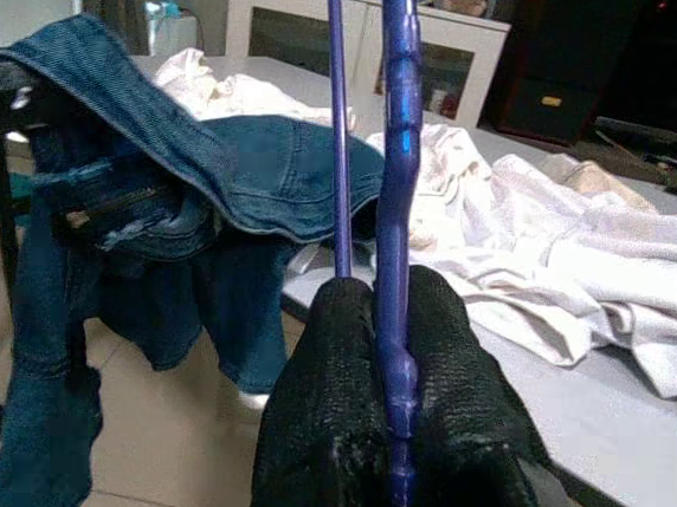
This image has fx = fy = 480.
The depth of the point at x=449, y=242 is seventeen inches.
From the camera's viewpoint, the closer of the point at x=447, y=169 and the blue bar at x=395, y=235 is the blue bar at x=395, y=235.
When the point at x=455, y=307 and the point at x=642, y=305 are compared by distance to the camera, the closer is the point at x=455, y=307.
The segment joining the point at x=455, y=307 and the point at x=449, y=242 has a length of fifteen inches.
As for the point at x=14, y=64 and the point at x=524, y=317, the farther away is the point at x=524, y=317.
